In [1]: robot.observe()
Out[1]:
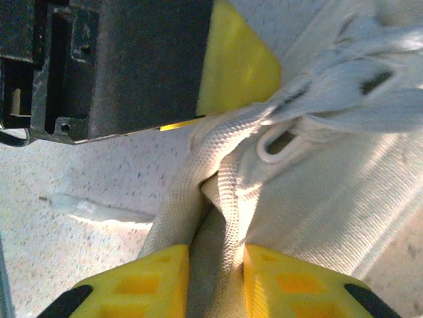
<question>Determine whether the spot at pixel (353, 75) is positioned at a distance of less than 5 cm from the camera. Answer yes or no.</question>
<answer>no</answer>
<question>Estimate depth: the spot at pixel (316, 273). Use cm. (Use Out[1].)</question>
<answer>around 6.9 cm</answer>
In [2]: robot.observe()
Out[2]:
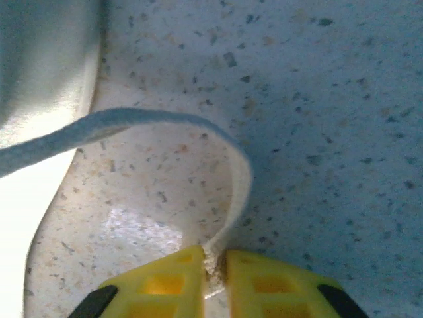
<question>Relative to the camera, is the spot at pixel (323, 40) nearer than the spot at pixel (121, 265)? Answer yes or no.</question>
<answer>yes</answer>
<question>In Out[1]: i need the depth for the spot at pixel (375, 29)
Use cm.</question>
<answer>around 14.3 cm</answer>
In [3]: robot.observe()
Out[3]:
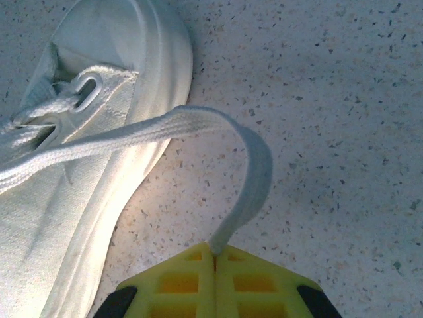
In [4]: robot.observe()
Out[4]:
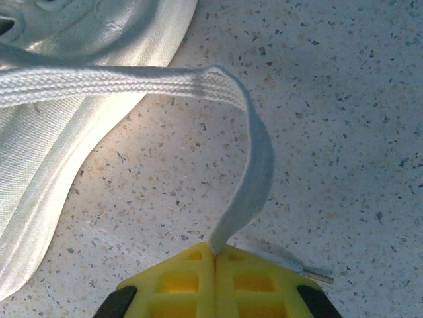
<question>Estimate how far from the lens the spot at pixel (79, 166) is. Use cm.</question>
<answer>around 14.6 cm</answer>
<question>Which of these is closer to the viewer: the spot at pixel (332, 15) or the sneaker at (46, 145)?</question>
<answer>the sneaker at (46, 145)</answer>
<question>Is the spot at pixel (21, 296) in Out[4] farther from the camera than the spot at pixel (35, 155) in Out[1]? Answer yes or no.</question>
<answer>no</answer>
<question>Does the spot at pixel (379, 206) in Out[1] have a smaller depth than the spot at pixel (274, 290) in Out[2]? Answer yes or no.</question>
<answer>no</answer>
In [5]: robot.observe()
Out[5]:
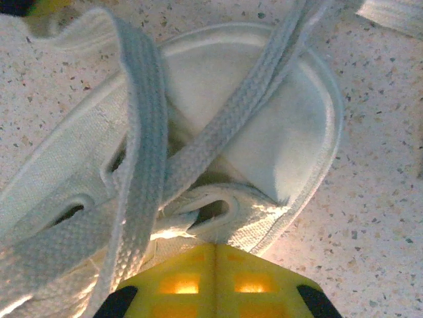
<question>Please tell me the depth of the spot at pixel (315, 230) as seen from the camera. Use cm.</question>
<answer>around 13.6 cm</answer>
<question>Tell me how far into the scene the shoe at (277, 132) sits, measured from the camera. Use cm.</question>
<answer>around 8.3 cm</answer>
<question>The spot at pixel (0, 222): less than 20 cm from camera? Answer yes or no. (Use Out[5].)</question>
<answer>yes</answer>
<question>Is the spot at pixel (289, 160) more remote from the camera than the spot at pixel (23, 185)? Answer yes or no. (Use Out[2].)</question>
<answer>no</answer>
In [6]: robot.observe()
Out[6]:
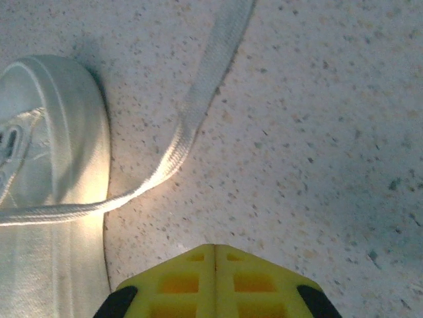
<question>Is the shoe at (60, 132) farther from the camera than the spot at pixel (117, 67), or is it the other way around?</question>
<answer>the spot at pixel (117, 67)</answer>
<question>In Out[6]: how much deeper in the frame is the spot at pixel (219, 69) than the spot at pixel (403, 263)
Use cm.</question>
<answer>around 4.5 cm</answer>
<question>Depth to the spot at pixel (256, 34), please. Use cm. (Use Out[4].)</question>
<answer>around 14.0 cm</answer>
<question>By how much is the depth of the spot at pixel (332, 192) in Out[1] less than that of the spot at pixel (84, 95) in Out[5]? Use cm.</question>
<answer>2.9 cm</answer>
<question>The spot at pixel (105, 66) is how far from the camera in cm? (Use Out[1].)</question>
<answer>around 7.4 cm</answer>
